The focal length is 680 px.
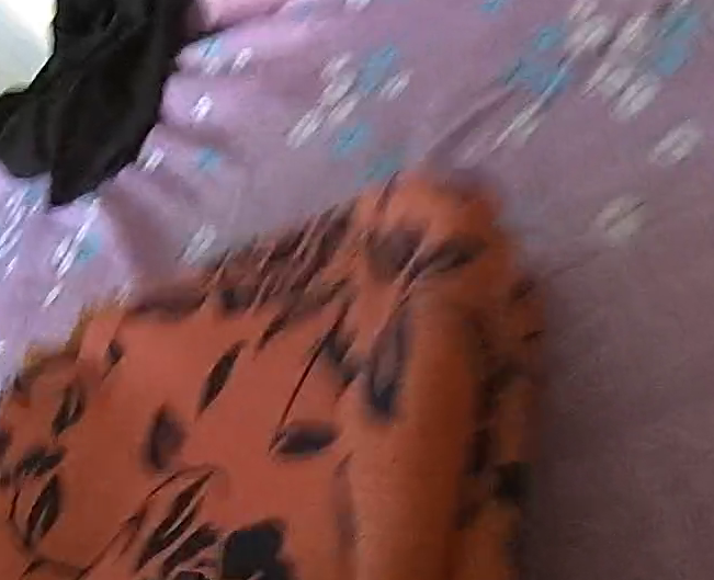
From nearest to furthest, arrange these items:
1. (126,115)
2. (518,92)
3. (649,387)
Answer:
(649,387)
(518,92)
(126,115)

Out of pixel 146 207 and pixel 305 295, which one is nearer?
pixel 305 295

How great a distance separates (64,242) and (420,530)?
19.05 inches

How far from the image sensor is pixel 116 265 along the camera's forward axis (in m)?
0.41

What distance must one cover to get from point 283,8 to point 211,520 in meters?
0.48

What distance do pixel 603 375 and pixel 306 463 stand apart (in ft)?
0.30

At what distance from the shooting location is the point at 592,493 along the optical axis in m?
0.16

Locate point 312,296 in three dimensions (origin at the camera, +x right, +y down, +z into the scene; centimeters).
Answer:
(-1.2, 0.2, 18.2)

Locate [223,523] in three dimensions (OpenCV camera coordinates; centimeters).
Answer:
(-2.9, 5.0, 13.8)

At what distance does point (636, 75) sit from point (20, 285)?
0.49 metres

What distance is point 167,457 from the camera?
174 millimetres

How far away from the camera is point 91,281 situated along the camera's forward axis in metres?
0.43

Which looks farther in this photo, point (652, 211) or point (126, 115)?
point (126, 115)

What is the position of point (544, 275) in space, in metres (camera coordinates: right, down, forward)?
(0.061, -0.006, 0.216)

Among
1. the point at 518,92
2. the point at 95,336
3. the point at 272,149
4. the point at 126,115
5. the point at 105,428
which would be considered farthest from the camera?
the point at 126,115

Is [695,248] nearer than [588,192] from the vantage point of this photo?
Yes

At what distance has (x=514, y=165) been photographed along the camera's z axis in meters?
0.26

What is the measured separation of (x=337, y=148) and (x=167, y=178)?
167mm

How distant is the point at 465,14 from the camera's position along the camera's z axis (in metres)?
0.37

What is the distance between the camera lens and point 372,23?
433 mm

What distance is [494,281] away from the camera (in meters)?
0.15

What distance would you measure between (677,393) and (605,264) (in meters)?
0.05

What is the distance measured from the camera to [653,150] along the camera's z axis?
22.6cm
